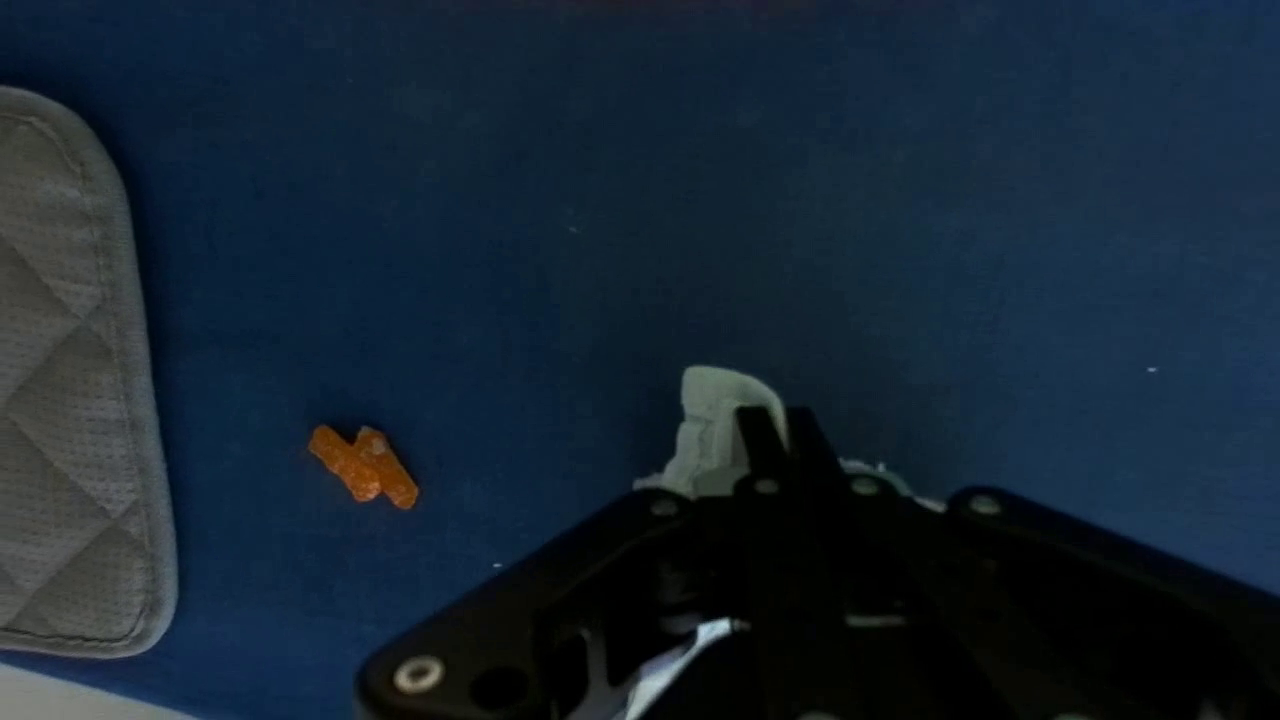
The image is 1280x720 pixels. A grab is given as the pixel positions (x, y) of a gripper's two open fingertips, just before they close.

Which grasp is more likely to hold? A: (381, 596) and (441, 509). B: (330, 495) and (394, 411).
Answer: B

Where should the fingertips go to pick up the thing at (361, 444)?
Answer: [[338, 500], [405, 419]]

